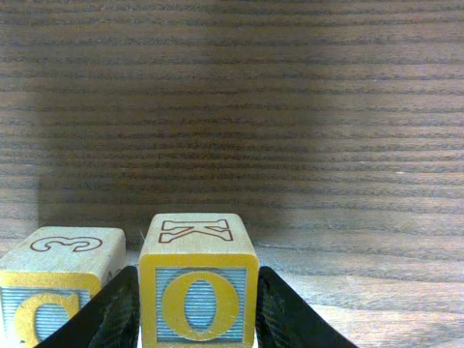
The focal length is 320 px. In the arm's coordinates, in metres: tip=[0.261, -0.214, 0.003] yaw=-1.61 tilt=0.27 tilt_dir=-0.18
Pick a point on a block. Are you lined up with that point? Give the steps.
Block: pixel (42, 281)
Spot straight below the gripper: (190, 285)
Error right in the image ≈ -0.037 m
Error up in the image ≈ 0.011 m
Image right, in the arm's axes = (cos(yaw), sin(yaw)) = (cos(-1.61), sin(-1.61)) = (-0.039, -0.999)
Image up, in the arm's axes = (-sin(yaw), cos(yaw)) = (0.999, -0.039)
Move = error right · image right + error up · image up = -0.037 · (-0.039, -0.999) + 0.011 · (0.999, -0.039) = (0.012, 0.037) m
Goal = tip + move = (0.261, -0.214) + (0.012, 0.037) = (0.273, -0.177) m
Distance to move = √(0.012² + 0.037²) = 0.039 m
Lined up (within 0.02 m)? 0.039 ≥ 0.02, so no
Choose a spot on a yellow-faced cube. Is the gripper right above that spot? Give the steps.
Yellow-faced cube: pixel (198, 259)
Spot straight below the gripper: (190, 285)
Error right in the image ≈ 0.001 m
Error up in the image ≈ 0.017 m
Image right, in the arm's axes = (cos(yaw), sin(yaw)) = (cos(-1.61), sin(-1.61)) = (-0.039, -0.999)
Image up, in the arm's axes = (-sin(yaw), cos(yaw)) = (0.999, -0.039)
Move = error right · image right + error up · image up = 0.001 · (-0.039, -0.999) + 0.017 · (0.999, -0.039) = (0.017, -0.002) m
Goal = tip + move = (0.261, -0.214) + (0.017, -0.002) = (0.278, -0.216) m
Distance to move = √(0.017² + (-0.002)²) = 0.017 m
Lined up (within 0.02 m)? 0.017 < 0.02, so yes
